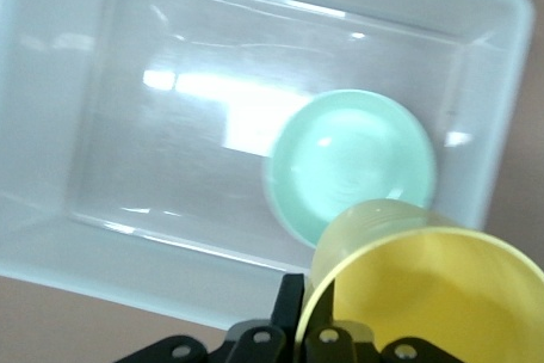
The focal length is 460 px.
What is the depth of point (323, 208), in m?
0.380
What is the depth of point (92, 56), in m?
0.378
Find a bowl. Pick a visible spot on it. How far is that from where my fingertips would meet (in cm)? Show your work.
Where the fingertips would meet: pixel (306, 319), depth ~ 16.4 cm
Bowl: pixel (351, 158), depth ~ 37.7 cm
Ahead = object depth - fingertip depth = 37.7 - 16.4 = 21.3 cm
Right of the fingertips ~ 2.3 cm
Down from the fingertips ~ -5.1 cm
Total distance = sqrt(ahead**2 + right**2 + down**2) = sqrt(21.3**2 + 2.3**2 + (-5.1)**2) = 22.0 cm
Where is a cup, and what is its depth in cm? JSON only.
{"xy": [451, 314], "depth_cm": 18.8}
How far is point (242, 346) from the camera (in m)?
0.113
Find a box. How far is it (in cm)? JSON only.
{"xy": [20, 80], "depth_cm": 31.2}
